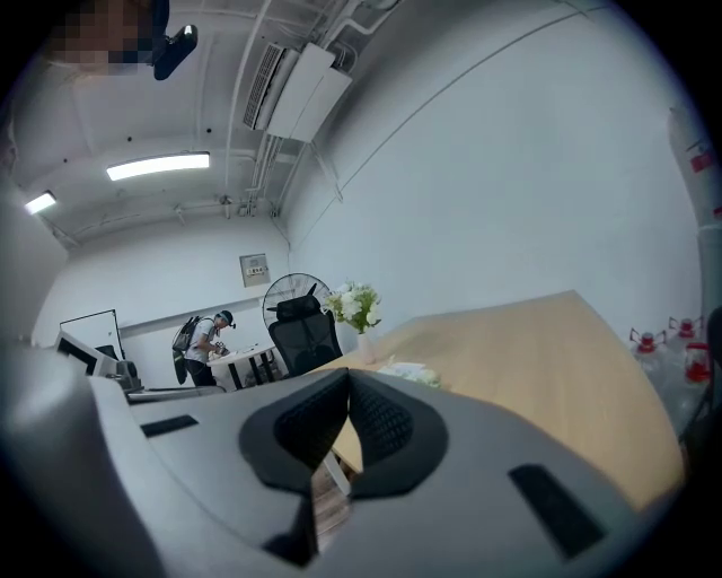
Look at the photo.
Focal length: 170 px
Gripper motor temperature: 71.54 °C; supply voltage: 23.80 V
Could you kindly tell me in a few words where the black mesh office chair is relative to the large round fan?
In front of the fan

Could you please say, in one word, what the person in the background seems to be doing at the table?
Working

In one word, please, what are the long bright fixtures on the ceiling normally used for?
Lighting

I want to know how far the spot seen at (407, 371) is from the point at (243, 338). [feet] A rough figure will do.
9

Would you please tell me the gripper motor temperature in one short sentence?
The gripper motor temperature is 71.54 °C.

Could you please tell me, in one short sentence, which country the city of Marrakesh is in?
Marrakesh is in Morocco.

